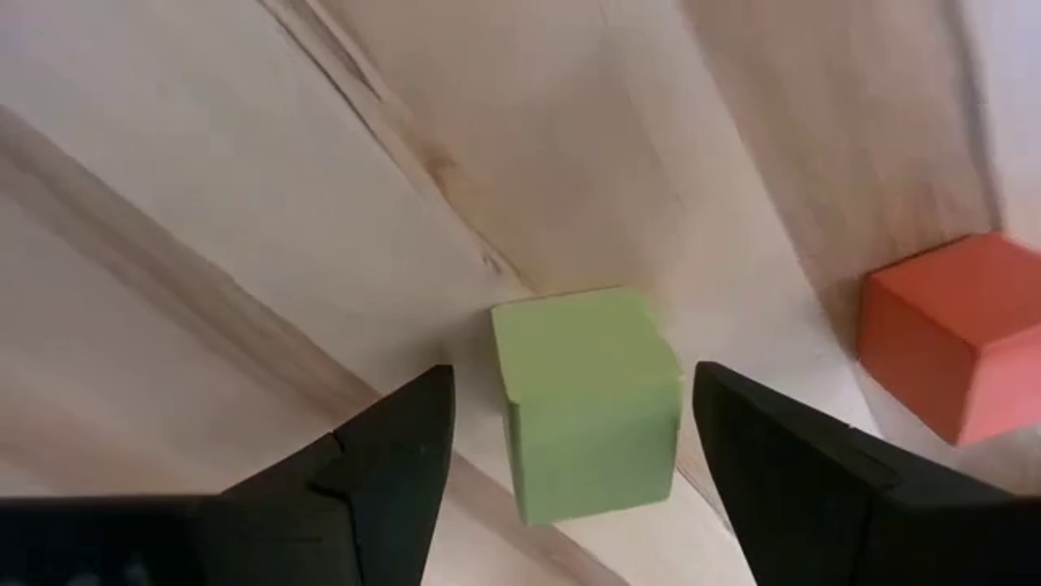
Q1. Suppose the green cube at <586, 399> leans over sideways onto the red block at <960, 332>. Which side of the green cube at <586, 399> should be propped, left or right, camera's view?
A1. right

Q2. Suppose this photo were printed on window glass so it reads correctly from indoors. Seen from outdoors, is the green cube at <586, 399> to the right or left of the red block at <960, 332>?
A2. right

